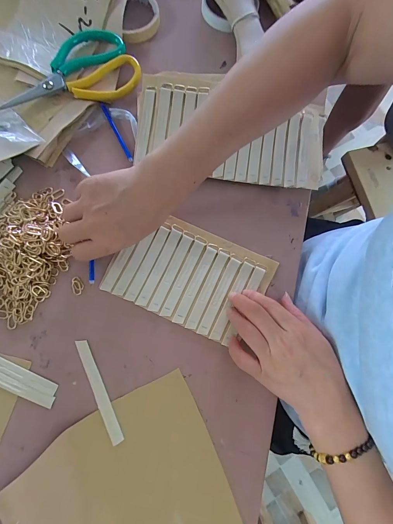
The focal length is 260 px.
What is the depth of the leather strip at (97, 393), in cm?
28.4
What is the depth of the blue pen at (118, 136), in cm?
34.7
